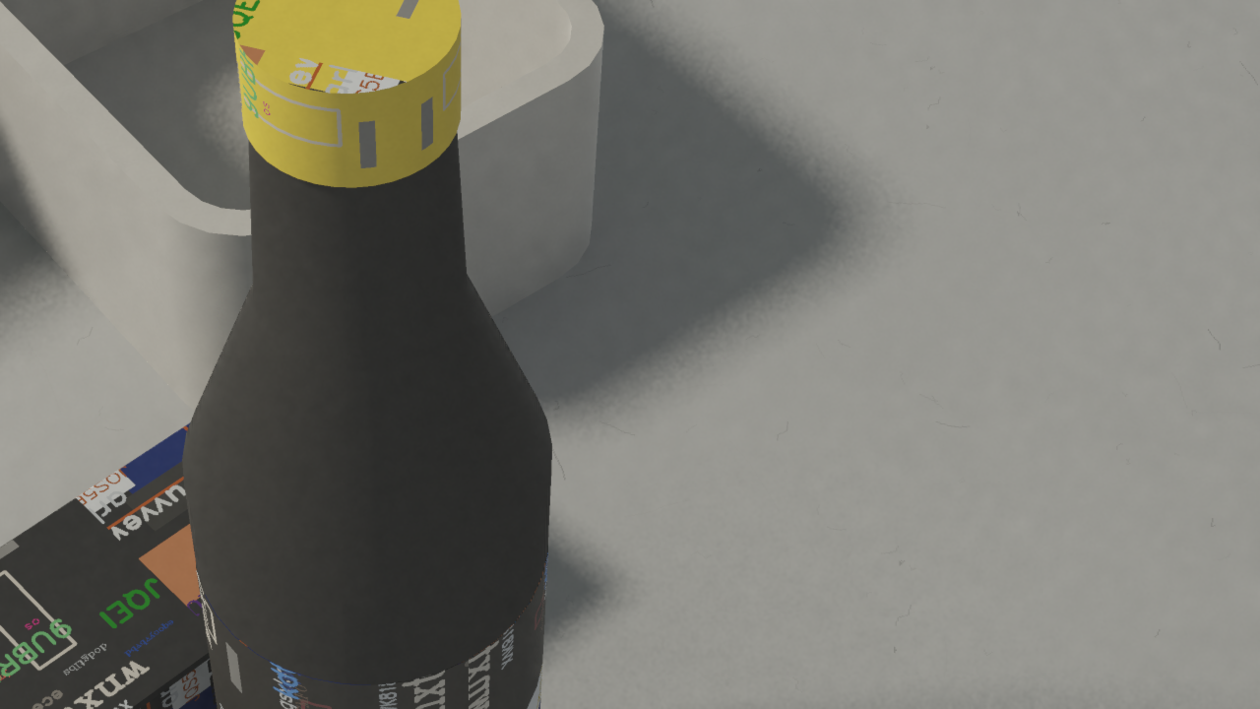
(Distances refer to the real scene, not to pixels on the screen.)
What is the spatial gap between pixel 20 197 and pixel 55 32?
0.06 meters

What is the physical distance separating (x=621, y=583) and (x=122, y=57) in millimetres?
218

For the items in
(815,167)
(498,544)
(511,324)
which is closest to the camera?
(498,544)

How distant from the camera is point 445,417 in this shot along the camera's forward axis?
1.117 ft

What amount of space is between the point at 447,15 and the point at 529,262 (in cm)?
27.1

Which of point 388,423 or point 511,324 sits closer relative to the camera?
point 388,423

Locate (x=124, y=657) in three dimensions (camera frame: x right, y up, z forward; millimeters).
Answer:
(-102, -61, 457)

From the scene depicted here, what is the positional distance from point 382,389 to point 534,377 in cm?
23.1

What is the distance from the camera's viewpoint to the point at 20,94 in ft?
1.76

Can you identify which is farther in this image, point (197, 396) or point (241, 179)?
point (241, 179)

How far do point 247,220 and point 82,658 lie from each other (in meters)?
0.10

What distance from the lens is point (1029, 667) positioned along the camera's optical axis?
51.6 centimetres

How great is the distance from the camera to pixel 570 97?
1.767 feet

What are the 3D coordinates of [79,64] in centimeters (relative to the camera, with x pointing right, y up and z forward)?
(-15.1, 7.9, 62.3)

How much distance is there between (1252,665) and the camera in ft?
1.70

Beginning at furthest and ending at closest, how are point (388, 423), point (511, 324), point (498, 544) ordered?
point (511, 324), point (498, 544), point (388, 423)

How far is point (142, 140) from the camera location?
605 millimetres

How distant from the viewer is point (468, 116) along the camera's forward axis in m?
0.52

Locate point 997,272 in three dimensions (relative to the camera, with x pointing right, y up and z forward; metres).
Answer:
(0.096, 0.022, 0.596)

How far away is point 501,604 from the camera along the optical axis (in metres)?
0.37

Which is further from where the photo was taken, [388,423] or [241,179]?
[241,179]

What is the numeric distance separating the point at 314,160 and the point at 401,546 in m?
0.07

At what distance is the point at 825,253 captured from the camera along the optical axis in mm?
597
